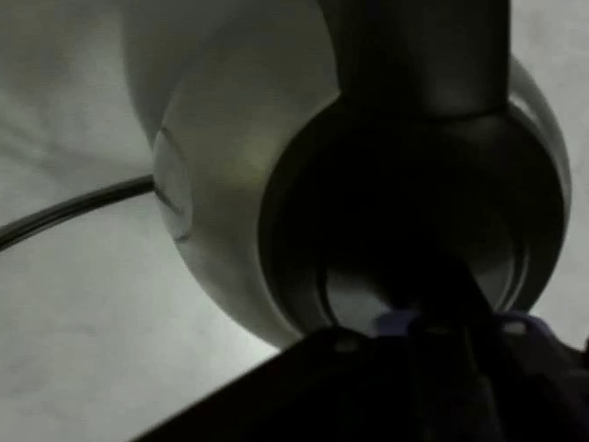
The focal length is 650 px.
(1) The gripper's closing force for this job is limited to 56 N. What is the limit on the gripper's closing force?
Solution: The gripper's closing force is limited to 56 N.
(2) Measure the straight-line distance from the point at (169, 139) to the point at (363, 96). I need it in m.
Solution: 0.090 meters
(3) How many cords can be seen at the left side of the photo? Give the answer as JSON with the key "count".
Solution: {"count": 1}
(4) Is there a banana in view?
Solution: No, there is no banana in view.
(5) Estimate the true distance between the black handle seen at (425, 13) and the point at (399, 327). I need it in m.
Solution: 0.075 meters
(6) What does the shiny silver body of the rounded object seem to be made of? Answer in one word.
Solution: Metal
